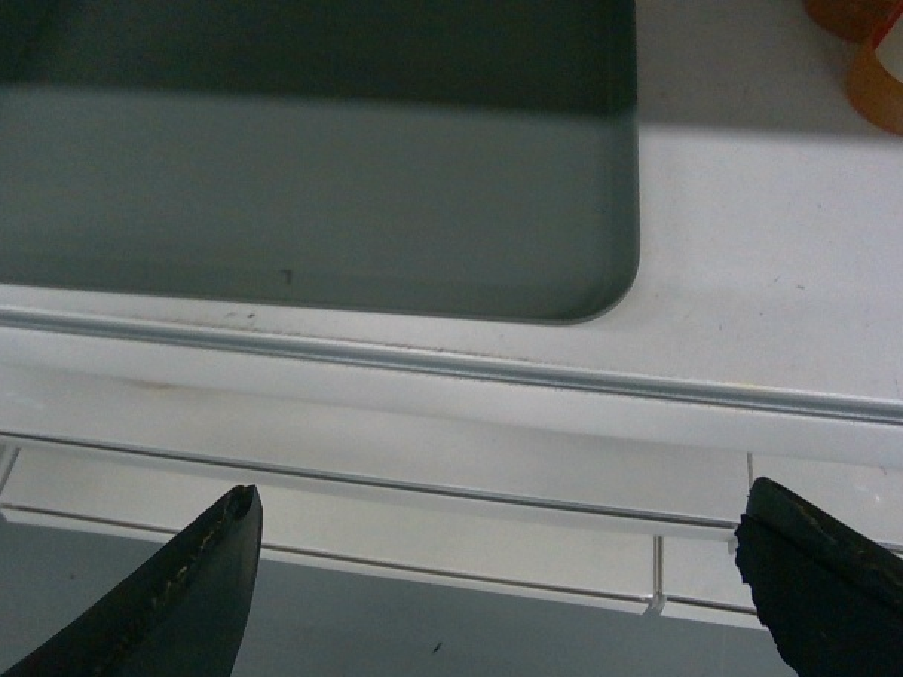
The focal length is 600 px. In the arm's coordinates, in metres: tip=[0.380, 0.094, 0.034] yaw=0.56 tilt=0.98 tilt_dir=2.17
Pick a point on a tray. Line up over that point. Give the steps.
Tray: at (296, 178)
Where the gripper would land: (490, 577)
Gap right in the picture: about -0.089 m
Gap up in the picture: about 0.181 m
Picture right, in the arm's axes = (cos(yaw), sin(yaw)) = (cos(0.56), sin(0.56)) = (0.847, 0.531)
Picture up, in the arm's axes = (-sin(yaw), cos(yaw)) = (-0.531, 0.847)
Move = gap right * picture right + gap up * picture up = -0.089 * (0.847, 0.531) + 0.181 * (-0.531, 0.847) = (-0.171, 0.106) m
Target = tip + move = (0.380, 0.094) + (-0.171, 0.106) = (0.209, 0.200) m
Distance to move = sqrt((-0.171)^2 + 0.106^2) = 0.201 m
Lined up already (within 0.02 m)? 0.201 >= 0.02, so no
